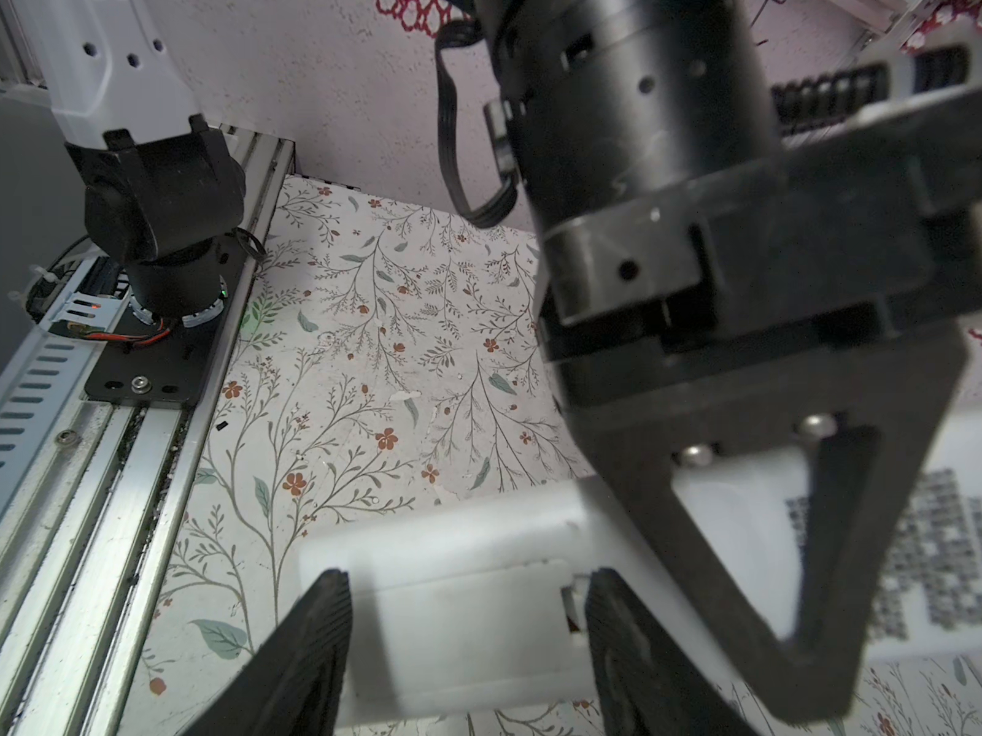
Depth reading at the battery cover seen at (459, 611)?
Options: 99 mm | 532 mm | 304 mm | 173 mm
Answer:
99 mm
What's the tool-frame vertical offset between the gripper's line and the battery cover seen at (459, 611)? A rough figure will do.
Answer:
down by 8 mm
